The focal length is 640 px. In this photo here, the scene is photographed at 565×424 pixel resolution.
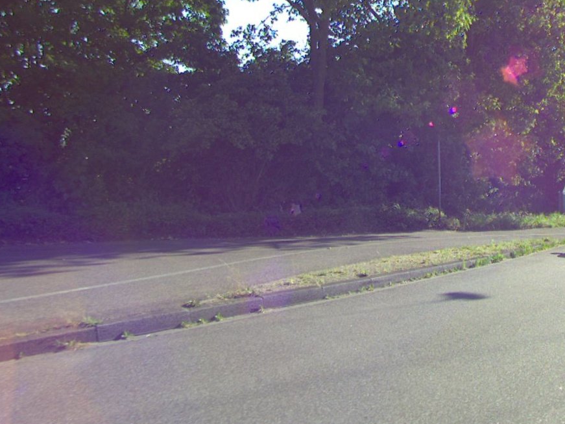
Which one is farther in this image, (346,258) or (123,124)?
(123,124)

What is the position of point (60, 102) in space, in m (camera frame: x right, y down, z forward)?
(-5.46, -2.63, 16.36)

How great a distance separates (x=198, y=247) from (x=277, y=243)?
171cm

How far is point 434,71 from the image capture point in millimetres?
19898

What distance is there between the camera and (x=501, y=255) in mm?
11846

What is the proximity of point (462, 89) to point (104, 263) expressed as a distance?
16.4 meters

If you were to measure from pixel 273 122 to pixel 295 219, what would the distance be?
244 centimetres

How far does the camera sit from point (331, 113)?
792 inches

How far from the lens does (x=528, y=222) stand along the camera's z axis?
2014 cm

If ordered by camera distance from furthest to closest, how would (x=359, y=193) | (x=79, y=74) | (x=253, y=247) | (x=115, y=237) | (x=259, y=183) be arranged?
(x=359, y=193) > (x=259, y=183) > (x=79, y=74) > (x=115, y=237) > (x=253, y=247)

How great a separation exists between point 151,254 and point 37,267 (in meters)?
2.19

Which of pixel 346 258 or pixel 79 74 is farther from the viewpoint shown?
pixel 79 74

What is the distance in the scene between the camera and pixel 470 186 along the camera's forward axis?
22.0 m

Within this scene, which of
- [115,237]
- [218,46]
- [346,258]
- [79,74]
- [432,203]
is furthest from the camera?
[218,46]

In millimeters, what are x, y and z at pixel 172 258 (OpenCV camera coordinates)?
(-1803, 723, 10932)

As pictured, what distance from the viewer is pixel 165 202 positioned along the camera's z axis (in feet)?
52.8

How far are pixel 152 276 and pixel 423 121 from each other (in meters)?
13.1

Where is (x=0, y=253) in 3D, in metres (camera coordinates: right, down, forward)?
(-4.95, 0.68, 11.96)

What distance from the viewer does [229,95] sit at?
17259mm

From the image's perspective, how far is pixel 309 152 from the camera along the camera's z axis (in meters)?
17.7

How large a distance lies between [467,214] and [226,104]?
9428 millimetres

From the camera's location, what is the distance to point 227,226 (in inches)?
623
